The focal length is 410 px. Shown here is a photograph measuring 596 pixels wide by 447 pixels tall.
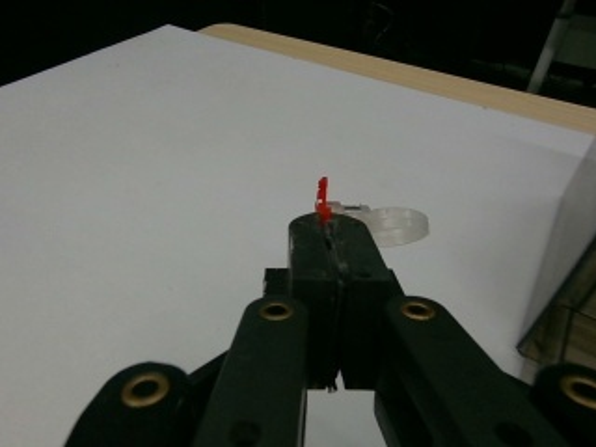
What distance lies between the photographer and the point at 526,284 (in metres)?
0.212

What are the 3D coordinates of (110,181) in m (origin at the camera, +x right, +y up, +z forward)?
(-0.130, 0.029, 0.278)

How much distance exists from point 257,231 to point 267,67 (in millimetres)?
239

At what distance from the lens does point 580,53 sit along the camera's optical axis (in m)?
1.269

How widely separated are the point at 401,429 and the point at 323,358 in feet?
0.061

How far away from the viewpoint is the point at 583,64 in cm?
127.8

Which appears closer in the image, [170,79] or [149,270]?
[149,270]

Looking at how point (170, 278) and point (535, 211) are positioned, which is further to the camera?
point (535, 211)

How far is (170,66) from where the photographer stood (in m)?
0.422

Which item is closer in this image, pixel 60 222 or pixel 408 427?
pixel 408 427

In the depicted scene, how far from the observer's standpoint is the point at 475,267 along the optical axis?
22.0 centimetres

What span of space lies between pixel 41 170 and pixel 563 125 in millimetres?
410

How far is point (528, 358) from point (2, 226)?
0.298 m

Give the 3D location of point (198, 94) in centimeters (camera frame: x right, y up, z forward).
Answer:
(-9.3, 12.0, 37.4)

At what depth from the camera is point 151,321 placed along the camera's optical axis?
7.74 inches

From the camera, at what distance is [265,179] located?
278 millimetres

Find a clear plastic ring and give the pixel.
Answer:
(393, 224)

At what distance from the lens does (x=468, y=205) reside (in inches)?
10.11
